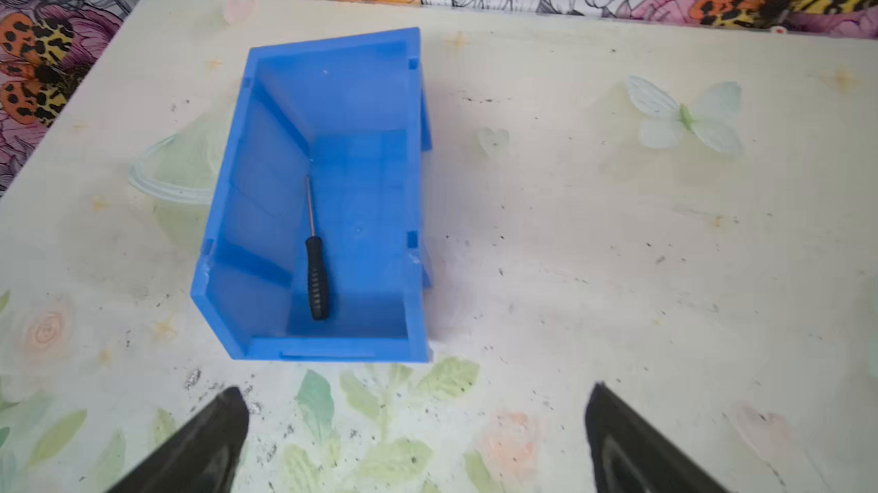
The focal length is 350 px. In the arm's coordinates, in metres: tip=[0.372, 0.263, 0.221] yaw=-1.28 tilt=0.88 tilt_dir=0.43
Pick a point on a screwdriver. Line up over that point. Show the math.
Screwdriver: pixel (316, 260)
Where the gripper would land: (454, 375)
Error right in the picture: about -0.123 m
Error up in the picture: about 0.092 m
Picture right, in the arm's axes = (cos(yaw), sin(yaw)) = (cos(-1.28), sin(-1.28)) = (0.287, -0.958)
Picture up, in the arm's axes = (-sin(yaw), cos(yaw)) = (0.958, 0.287)
Move = error right * picture right + error up * picture up = -0.123 * (0.287, -0.958) + 0.092 * (0.958, 0.287) = (0.053, 0.144) m
New position = tip + move = (0.372, 0.263) + (0.053, 0.144) = (0.425, 0.407) m
Distance to move = sqrt(0.053^2 + 0.144^2) = 0.153 m
Lined up before moving (within 0.02 m)? 0.153 >= 0.02, so no
